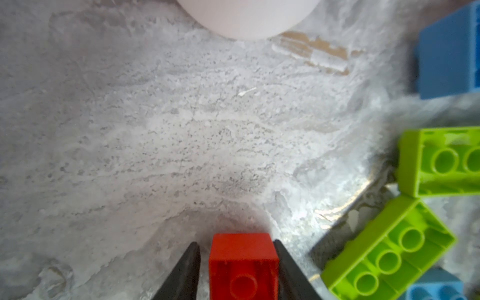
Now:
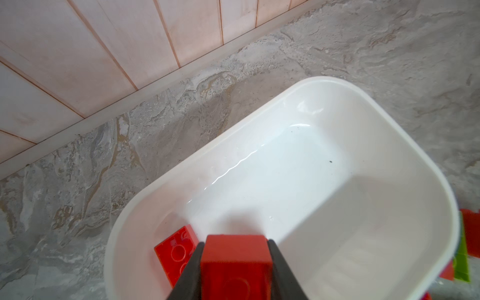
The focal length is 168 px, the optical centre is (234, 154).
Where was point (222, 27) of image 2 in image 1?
out of view
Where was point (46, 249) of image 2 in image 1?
out of view
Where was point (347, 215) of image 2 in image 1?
out of view
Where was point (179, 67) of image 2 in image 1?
out of view
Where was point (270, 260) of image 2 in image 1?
on the gripper
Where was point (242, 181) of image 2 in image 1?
out of view
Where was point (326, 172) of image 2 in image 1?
out of view
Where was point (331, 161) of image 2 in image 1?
out of view
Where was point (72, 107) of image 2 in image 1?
out of view
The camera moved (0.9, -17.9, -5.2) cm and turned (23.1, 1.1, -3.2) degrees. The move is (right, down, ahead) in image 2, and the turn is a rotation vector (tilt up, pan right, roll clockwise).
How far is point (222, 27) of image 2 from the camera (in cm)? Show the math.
Same point in image 1: out of view, so can't triangulate
Estimated depth: about 24.7 cm
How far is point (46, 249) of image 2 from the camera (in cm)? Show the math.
Same point in image 1: out of view, so can't triangulate
Estimated depth: about 16.9 cm
